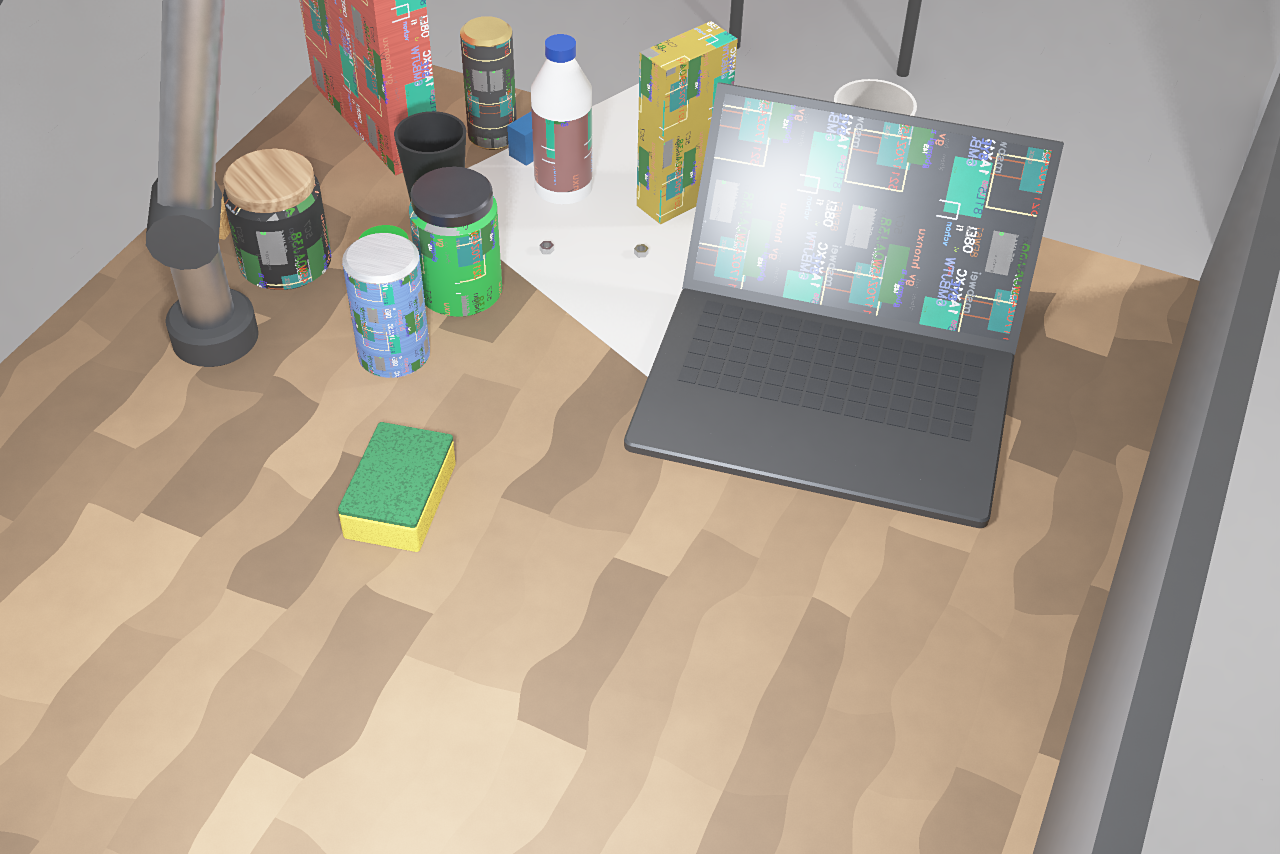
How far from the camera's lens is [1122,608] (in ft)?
3.242

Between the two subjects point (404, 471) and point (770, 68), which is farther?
point (770, 68)

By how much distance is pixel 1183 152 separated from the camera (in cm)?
310.5

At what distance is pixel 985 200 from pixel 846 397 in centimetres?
22.2

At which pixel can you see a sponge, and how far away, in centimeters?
(397, 486), 122.0 centimeters

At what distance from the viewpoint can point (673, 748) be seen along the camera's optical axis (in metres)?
1.100

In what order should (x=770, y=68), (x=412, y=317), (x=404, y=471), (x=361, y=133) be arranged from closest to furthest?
1. (x=404, y=471)
2. (x=412, y=317)
3. (x=361, y=133)
4. (x=770, y=68)

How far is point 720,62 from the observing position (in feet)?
4.674

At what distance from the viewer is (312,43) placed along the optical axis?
161.6cm

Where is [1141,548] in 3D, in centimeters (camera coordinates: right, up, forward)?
(33.7, -8.2, 100.3)

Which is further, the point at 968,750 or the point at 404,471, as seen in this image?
the point at 404,471

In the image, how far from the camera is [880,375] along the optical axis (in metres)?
1.353

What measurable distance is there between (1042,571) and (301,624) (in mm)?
598

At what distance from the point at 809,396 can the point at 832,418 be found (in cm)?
3.2

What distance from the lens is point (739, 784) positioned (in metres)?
1.081

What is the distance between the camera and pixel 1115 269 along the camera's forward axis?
1.481 meters

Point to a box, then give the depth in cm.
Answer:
(678, 116), 143.1 cm

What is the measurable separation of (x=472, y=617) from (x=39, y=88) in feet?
8.105

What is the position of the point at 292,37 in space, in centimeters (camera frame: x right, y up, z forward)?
(-77.7, 87.1, 333.6)
